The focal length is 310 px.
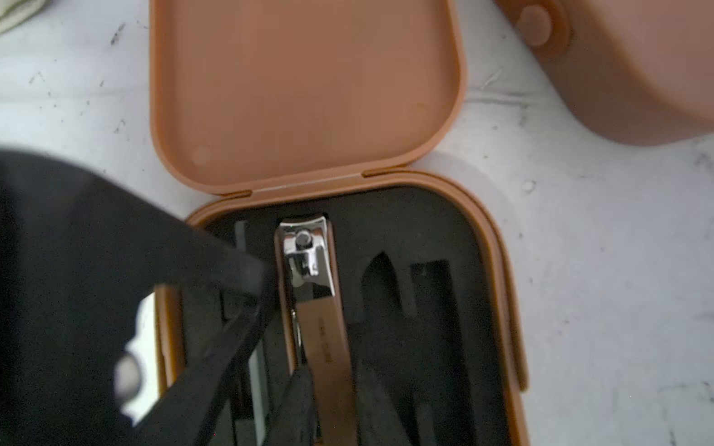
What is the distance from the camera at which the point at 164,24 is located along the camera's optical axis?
10.5 centimetres

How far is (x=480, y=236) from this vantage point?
0.308 feet

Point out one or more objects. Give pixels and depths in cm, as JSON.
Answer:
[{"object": "open brown rounded-square hinged case", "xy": [496, 318], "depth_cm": 9.3}, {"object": "slim silver-and-bronze metal nail clipper", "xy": [307, 252], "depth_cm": 9.2}]

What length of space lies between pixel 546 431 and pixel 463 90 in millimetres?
105

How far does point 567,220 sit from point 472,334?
0.161 feet

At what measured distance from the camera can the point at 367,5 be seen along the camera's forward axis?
0.104 metres

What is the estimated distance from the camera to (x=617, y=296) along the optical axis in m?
0.106

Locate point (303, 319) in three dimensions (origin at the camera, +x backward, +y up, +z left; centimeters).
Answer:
(-9.2, -2.7, 1.6)

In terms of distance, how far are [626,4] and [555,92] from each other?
30mm

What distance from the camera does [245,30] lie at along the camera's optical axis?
106mm

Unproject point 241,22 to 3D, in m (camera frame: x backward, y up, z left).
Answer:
(-0.106, 0.069, 0.042)

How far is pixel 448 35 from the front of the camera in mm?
99

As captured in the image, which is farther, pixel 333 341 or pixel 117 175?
pixel 117 175

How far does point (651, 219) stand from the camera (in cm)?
10.6

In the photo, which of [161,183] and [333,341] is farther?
[161,183]

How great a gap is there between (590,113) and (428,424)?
0.335ft

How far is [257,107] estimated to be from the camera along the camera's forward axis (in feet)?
0.337
